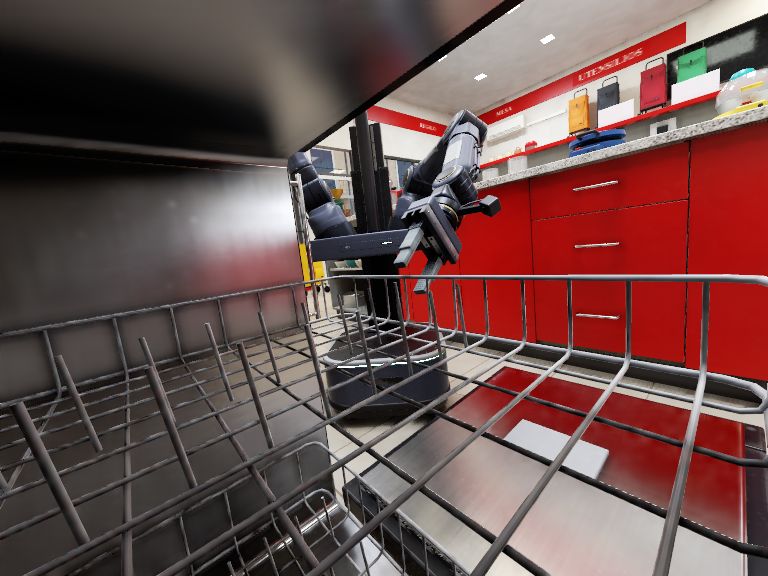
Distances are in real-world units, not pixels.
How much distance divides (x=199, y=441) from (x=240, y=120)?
45.7cm

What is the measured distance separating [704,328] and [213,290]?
55.4 cm

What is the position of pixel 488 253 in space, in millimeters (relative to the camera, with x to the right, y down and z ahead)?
(534, -176, 1537)

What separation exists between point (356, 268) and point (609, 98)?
22.580ft

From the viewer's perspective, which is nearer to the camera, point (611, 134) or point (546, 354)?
point (611, 134)

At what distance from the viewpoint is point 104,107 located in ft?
0.99

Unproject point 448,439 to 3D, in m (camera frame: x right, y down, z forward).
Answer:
(0.157, 0.368, 0.731)

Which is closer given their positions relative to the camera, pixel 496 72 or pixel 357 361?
pixel 357 361

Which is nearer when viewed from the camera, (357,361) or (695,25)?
(357,361)

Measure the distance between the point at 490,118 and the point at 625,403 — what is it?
9.16m

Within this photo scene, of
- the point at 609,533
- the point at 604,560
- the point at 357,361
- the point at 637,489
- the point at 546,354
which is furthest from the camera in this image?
the point at 546,354

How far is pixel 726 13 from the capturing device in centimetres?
496.1

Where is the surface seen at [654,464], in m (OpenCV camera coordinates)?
(0.523, 0.341, 0.581)

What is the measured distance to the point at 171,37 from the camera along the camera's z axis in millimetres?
221

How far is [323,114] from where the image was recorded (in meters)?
0.37

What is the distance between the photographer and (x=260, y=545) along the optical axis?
1.707 feet

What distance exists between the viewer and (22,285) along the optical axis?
0.34 m

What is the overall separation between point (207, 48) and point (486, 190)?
143.8 centimetres

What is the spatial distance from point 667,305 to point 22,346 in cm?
157.5

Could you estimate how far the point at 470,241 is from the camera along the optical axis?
1604 millimetres

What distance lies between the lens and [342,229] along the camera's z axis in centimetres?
109.9

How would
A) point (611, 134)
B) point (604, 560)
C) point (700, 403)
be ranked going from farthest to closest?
point (611, 134)
point (604, 560)
point (700, 403)

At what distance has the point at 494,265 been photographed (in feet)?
5.00
